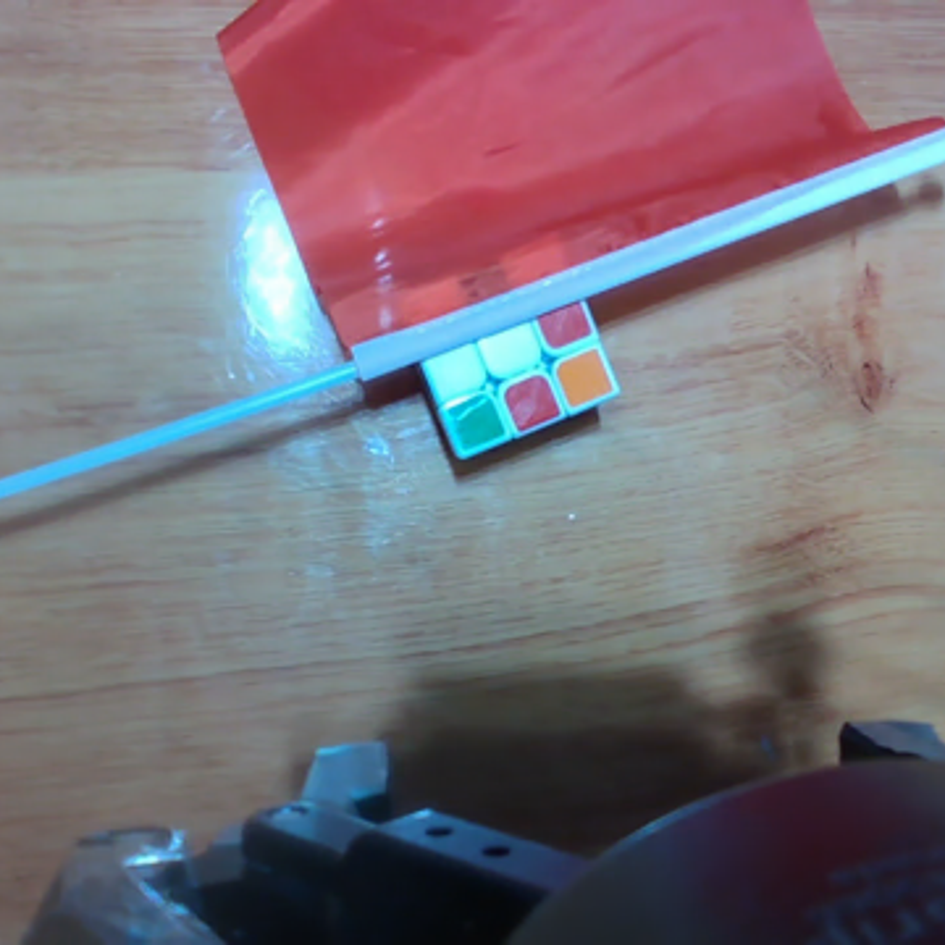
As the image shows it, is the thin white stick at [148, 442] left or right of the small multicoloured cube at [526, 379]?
Left.
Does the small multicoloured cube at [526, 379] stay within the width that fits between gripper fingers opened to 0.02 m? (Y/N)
N.
